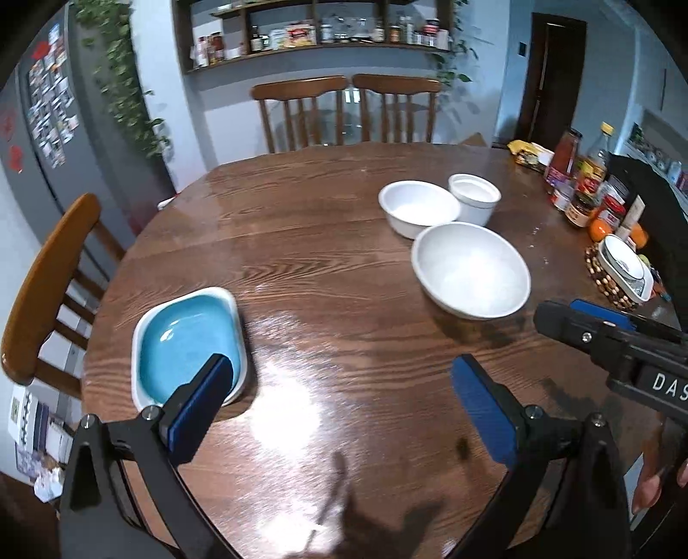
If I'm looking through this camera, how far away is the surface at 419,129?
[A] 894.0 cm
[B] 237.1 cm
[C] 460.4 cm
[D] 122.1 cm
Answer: [D]
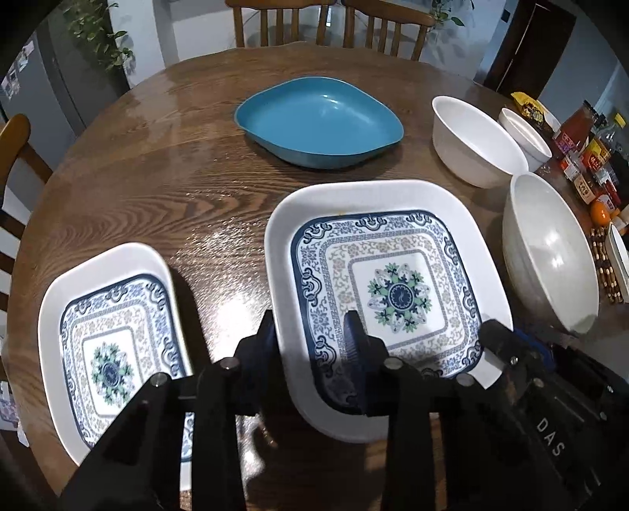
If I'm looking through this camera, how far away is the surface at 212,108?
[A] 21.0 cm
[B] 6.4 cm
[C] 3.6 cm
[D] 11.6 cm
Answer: [A]
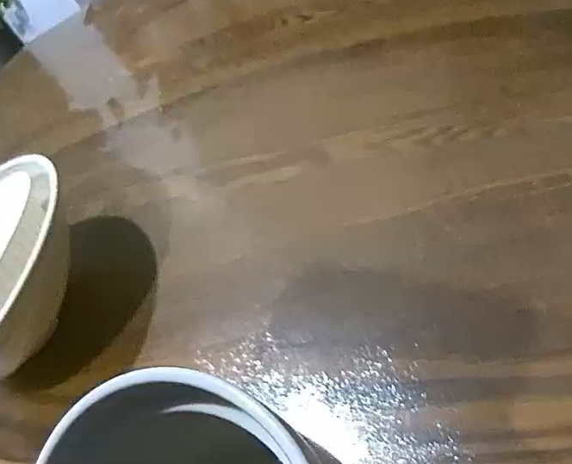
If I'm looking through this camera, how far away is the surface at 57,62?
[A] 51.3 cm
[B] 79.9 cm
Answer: [A]
